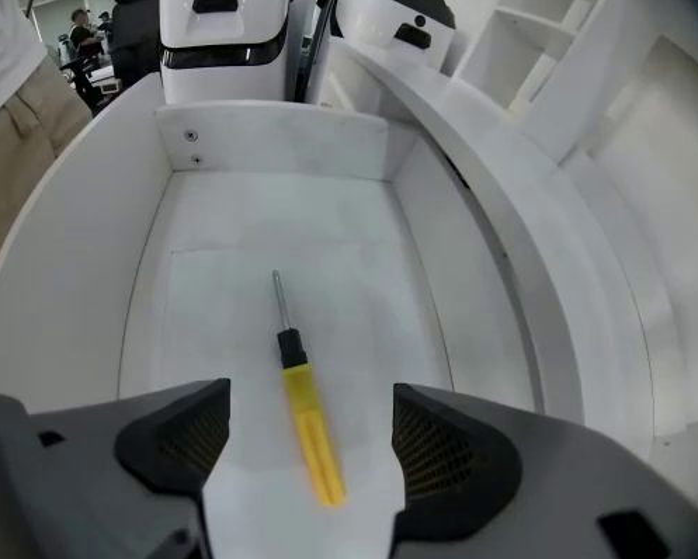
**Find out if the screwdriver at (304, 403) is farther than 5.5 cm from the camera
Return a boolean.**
True

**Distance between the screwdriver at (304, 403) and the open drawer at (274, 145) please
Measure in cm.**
About 24.3 cm

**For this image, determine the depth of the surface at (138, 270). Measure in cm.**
About 12.9 cm

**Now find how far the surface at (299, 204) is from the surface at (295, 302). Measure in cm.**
About 11.0 cm

